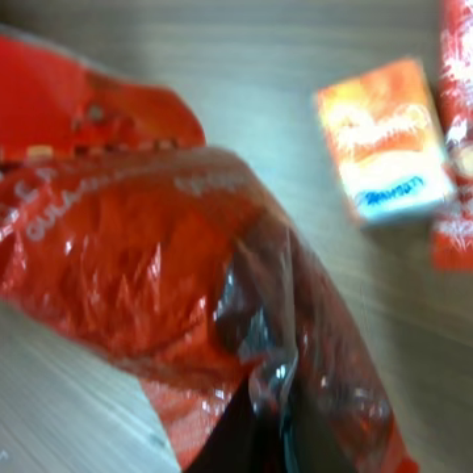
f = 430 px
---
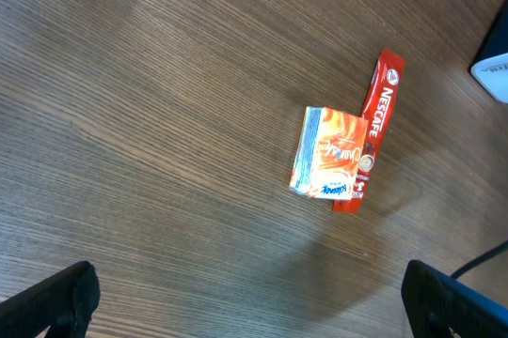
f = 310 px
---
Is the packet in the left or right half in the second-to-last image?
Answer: right
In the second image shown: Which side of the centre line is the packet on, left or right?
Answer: right
